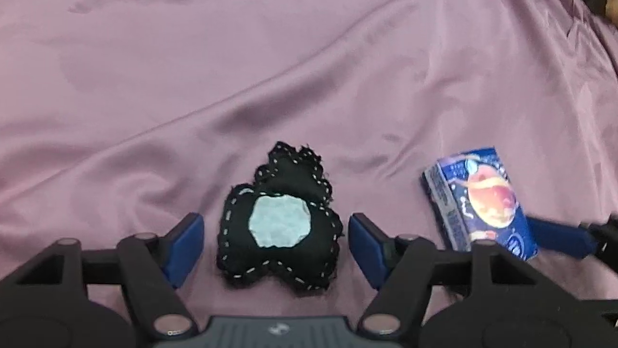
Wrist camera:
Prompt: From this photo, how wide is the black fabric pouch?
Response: 5.2 cm

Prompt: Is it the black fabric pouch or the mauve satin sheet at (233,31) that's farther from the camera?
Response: the mauve satin sheet

